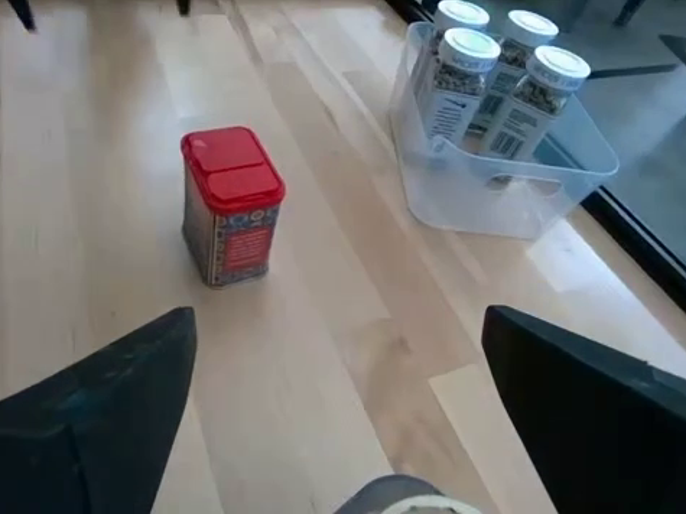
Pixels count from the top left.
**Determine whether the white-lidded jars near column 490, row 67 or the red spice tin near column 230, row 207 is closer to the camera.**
It's the red spice tin.

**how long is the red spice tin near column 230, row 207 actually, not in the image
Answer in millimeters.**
My estimate is 98 mm.

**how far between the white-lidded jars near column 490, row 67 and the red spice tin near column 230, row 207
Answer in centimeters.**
Estimated: 24.2 cm.

